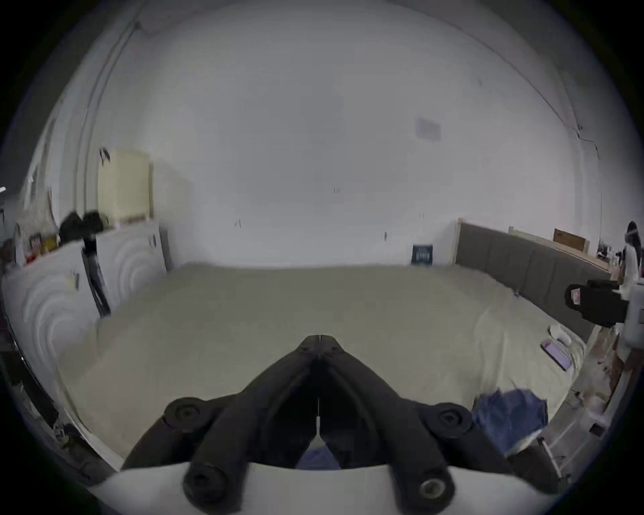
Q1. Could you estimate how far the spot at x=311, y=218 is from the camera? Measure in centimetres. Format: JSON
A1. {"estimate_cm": 116.5}

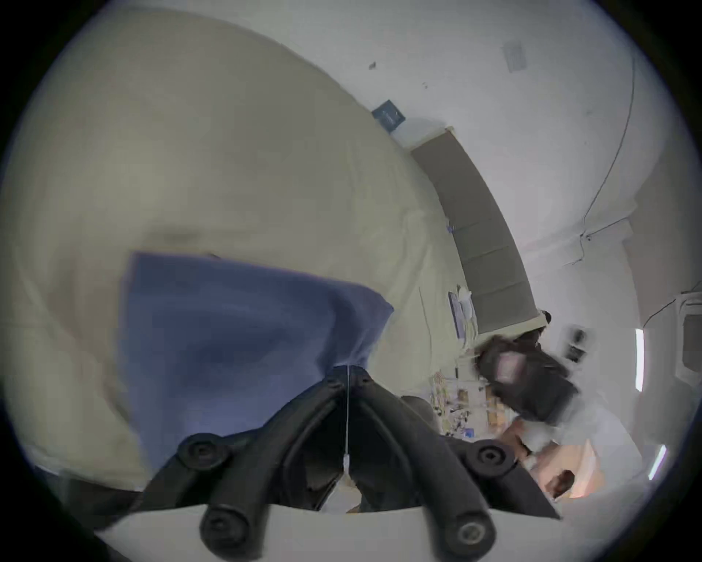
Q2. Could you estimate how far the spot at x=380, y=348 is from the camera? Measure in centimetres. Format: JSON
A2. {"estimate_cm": 29.5}

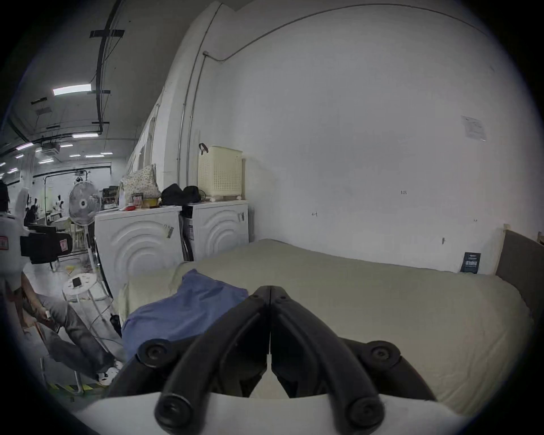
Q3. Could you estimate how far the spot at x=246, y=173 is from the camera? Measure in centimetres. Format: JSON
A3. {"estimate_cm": 159.6}

